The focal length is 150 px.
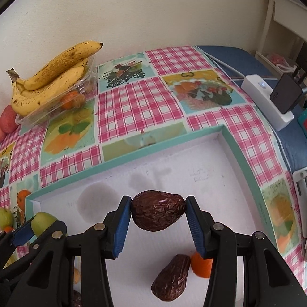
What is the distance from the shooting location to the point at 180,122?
0.633ft

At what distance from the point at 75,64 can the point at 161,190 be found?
0.866ft

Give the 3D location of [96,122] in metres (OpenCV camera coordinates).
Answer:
(-0.089, -0.049, 0.212)

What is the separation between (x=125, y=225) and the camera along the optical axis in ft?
0.29

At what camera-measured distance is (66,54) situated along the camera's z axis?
17.8cm

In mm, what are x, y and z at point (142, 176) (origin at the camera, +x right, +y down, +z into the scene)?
(-13, 28, 171)

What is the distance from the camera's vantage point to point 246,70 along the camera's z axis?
257mm

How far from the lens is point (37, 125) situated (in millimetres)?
247

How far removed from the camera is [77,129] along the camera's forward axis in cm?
21.4

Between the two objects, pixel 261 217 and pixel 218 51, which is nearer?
pixel 261 217

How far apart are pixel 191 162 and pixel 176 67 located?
217mm

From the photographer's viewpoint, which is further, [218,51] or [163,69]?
[218,51]

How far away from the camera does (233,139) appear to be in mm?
148

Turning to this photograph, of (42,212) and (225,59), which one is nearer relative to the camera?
(42,212)

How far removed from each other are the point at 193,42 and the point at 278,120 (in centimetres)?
30.6

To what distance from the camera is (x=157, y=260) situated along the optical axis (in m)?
0.13

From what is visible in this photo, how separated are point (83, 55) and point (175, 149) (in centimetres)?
22.7
